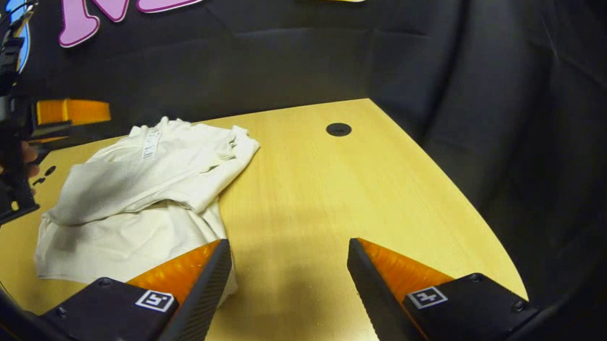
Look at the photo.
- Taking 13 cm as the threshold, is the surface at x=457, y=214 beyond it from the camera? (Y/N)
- Y
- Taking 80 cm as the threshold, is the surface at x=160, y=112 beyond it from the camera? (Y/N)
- N
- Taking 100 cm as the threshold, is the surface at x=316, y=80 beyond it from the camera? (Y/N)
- N
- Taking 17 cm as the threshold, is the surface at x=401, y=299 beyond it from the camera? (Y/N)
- N
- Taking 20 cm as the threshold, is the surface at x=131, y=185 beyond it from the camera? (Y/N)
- Y
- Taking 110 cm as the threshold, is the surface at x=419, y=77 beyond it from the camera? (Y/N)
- N
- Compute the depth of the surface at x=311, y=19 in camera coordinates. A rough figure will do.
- around 38 cm
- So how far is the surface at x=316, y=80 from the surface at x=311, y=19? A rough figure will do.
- around 18 cm
